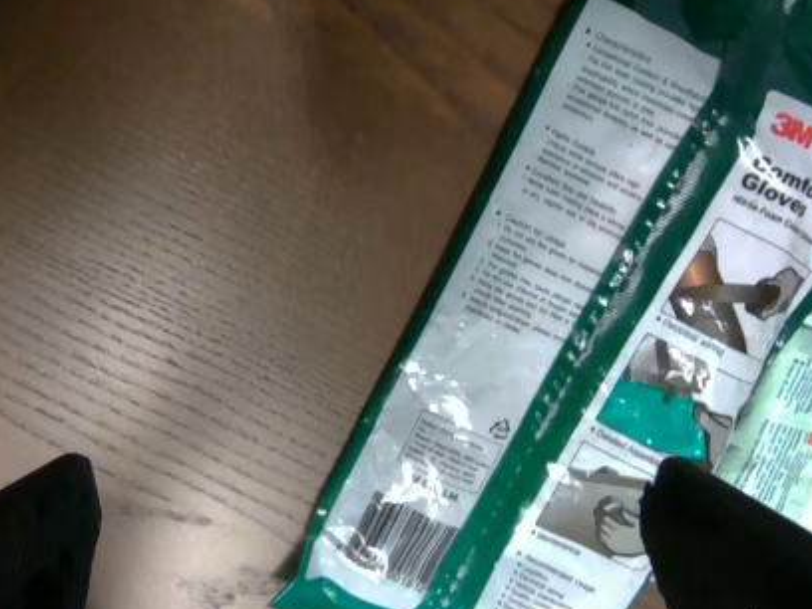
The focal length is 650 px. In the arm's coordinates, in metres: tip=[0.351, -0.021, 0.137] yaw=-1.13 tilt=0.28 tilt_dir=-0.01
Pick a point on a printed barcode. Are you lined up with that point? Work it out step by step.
Printed barcode: pixel (399, 544)
Going straight down, the gripper lands at: (315, 275)
Error right in the image ~ 0.031 m
Error up in the image ~ -0.104 m
Image right, in the arm's axes = (cos(yaw), sin(yaw)) = (cos(-1.13), sin(-1.13)) = (0.427, -0.904)
Image up, in the arm's axes = (-sin(yaw), cos(yaw)) = (0.904, 0.427)
Move = error right * image right + error up * image up = 0.031 * (0.427, -0.904) + (-0.104) * (0.904, 0.427) = (-0.081, -0.072) m
New position = tip + move = (0.351, -0.021) + (-0.081, -0.072) = (0.270, -0.093) m
Length of the move = sqrt((-0.081)**2 + (-0.072)**2) = 0.108 m
Lined up (within 0.02 m)? 0.108 >= 0.02, so no
